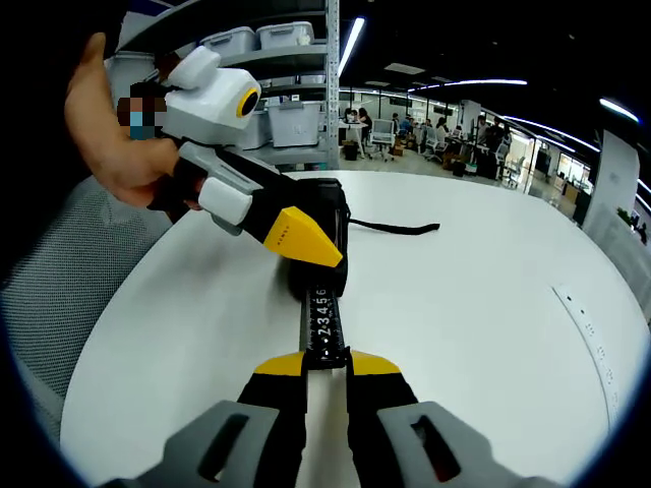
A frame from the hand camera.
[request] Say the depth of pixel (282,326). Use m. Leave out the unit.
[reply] 0.157
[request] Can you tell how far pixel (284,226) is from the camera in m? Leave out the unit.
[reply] 0.123
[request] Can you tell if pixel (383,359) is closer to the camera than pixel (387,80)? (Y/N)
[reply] Y
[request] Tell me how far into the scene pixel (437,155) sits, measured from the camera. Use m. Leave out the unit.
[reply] 4.073
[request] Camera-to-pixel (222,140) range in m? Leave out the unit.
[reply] 0.137
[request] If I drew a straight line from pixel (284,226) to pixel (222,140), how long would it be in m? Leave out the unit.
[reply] 0.093
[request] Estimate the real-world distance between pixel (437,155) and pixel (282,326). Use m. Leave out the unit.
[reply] 5.161
